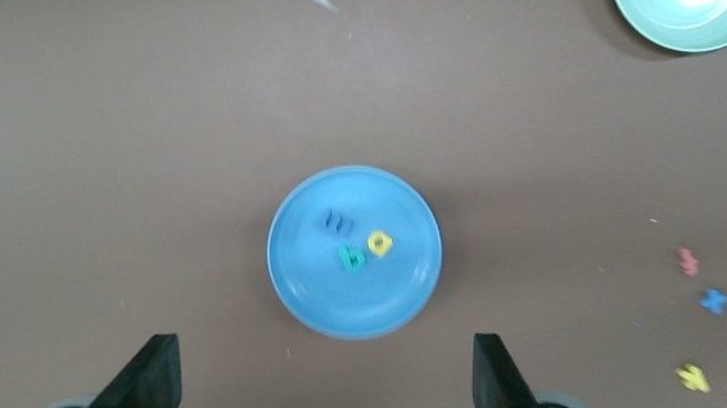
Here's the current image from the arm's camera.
Looking down the gripper's axis, the fingertips are behind the blue plate at 369,306 by forty-one centimetres.
Relative to the end effector, the blue plate at 369,306 falls on the right.
